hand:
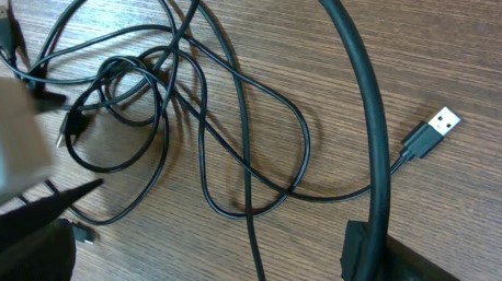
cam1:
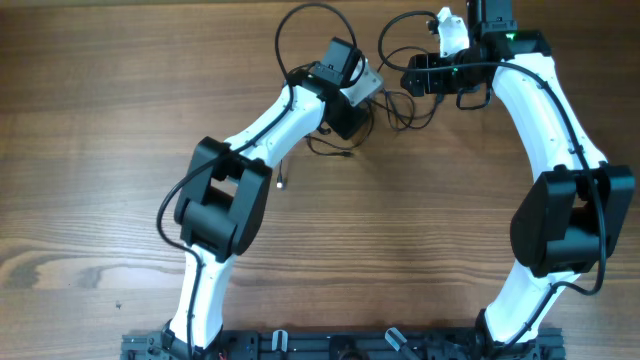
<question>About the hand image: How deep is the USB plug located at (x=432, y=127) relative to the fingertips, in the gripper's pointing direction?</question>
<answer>3.8 inches</answer>
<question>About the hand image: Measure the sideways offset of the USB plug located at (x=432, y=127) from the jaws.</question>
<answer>right by 4.6 inches</answer>
